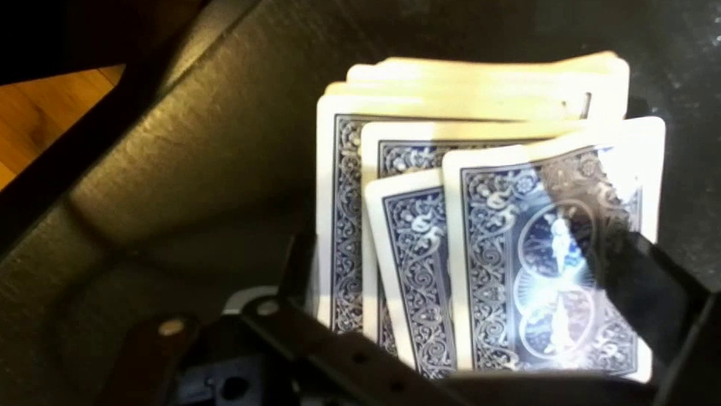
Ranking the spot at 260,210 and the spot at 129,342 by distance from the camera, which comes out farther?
Of the spot at 260,210 and the spot at 129,342, the one farther from the camera is the spot at 260,210.

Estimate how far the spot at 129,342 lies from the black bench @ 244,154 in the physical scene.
The actual distance between the black bench @ 244,154 and the spot at 129,342 is close to 0.070 meters.

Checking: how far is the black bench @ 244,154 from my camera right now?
The picture puts the black bench @ 244,154 at a depth of 0.159 meters.

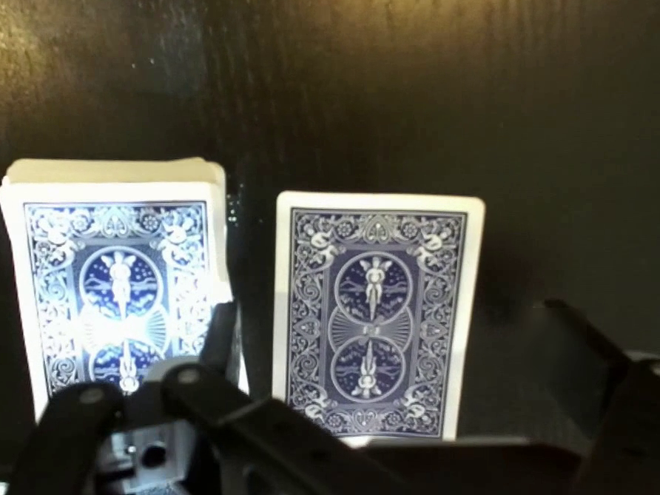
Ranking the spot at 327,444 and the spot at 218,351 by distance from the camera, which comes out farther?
Of the spot at 327,444 and the spot at 218,351, the one farther from the camera is the spot at 218,351.

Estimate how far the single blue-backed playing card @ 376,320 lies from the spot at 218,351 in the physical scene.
The actual distance between the spot at 218,351 and the single blue-backed playing card @ 376,320 is close to 0.069 meters.

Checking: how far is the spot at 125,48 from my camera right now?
The picture puts the spot at 125,48 at a depth of 0.154 meters.

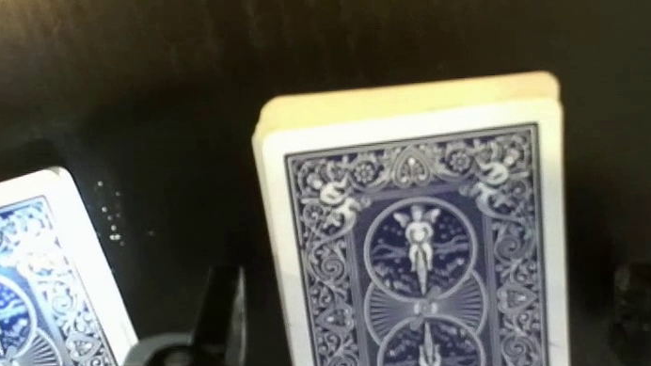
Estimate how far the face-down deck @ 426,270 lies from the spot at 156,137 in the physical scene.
The actual distance between the spot at 156,137 and the face-down deck @ 426,270 is close to 0.069 meters.

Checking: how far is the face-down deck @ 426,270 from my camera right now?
The picture puts the face-down deck @ 426,270 at a depth of 0.156 meters.

